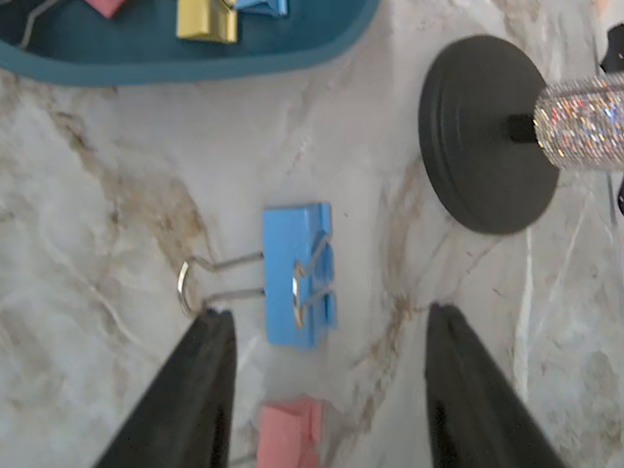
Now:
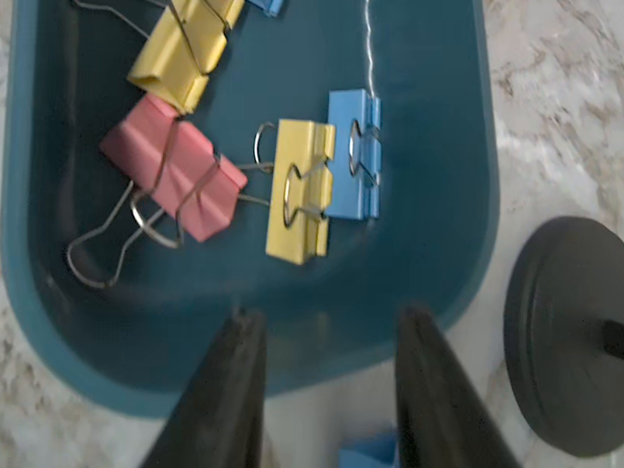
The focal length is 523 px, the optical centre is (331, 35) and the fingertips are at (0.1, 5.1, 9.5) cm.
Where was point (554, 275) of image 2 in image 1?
[460, 82]
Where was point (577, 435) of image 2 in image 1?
[493, 213]
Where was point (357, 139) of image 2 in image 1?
out of view
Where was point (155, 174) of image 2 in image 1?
out of view
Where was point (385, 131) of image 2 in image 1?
out of view
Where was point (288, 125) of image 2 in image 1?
out of view
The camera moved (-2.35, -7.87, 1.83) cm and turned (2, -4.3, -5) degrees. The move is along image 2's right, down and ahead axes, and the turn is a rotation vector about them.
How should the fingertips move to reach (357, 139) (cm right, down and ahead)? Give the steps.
Same point in image 1: out of view, so can't triangulate
Depth ≈ 23.3 cm
Right of the camera ≈ 1.2 cm
Down from the camera ≈ 4.4 cm
Offset = (right, down, depth) - fingertips = (1.2, 4.4, 23.3) - (0.1, 5.1, 9.5) = (1.1, -0.7, 13.8) cm
Would closing now pinch that exact spot? no
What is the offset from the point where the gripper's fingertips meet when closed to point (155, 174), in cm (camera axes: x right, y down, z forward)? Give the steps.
Same point in image 1: out of view, so can't triangulate
Depth ≈ 18.2 cm
Right of the camera ≈ -6.1 cm
Down from the camera ≈ 4.5 cm
Offset = (right, down, depth) - fingertips = (-6.1, 4.5, 18.2) - (0.1, 5.1, 9.5) = (-6.2, -0.6, 8.7) cm
Would closing now pinch that exact spot? no
